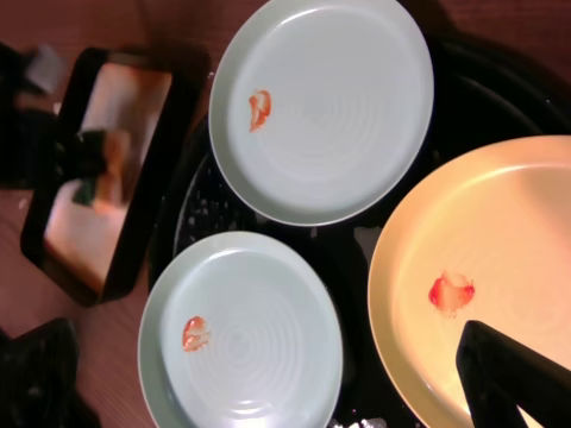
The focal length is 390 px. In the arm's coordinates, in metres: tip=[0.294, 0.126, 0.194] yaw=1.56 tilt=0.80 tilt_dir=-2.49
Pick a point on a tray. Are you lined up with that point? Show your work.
Tray: at (356, 244)
Spot straight below the gripper: (420, 307)
Offset right in the picture: about -0.045 m
Offset up in the picture: about 0.044 m
Picture right, in the arm's axes = (cos(yaw), sin(yaw)) = (cos(1.56), sin(1.56)) = (0.011, 1.000)
Picture up, in the arm's axes = (-sin(yaw), cos(yaw)) = (-1.000, 0.011)
Move = offset right * picture right + offset up * picture up = -0.045 * (0.011, 1.000) + 0.044 * (-1.000, 0.011) = (-0.044, -0.045) m
New position = tip + move = (0.294, 0.126) + (-0.044, -0.045) = (0.250, 0.081) m
Length of the move = sqrt((-0.044)^2 + (-0.045)^2) = 0.063 m
Lined up (within 0.02 m)? 0.063 >= 0.02, so no
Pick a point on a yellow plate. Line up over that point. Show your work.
Yellow plate: at (528, 226)
Spot straight below the gripper: (420, 307)
Offset right in the picture: about 0.064 m
Offset up in the picture: about 0.049 m
Picture right, in the arm's axes = (cos(yaw), sin(yaw)) = (cos(1.56), sin(1.56)) = (0.011, 1.000)
Picture up, in the arm's axes = (-sin(yaw), cos(yaw)) = (-1.000, 0.011)
Move = offset right * picture right + offset up * picture up = 0.064 * (0.011, 1.000) + 0.049 * (-1.000, 0.011) = (-0.048, 0.065) m
New position = tip + move = (0.294, 0.126) + (-0.048, 0.065) = (0.246, 0.191) m
Length of the move = sqrt((-0.048)^2 + 0.065^2) = 0.081 m
Lined up to begin with (within 0.02 m)? 0.081 >= 0.02, so no
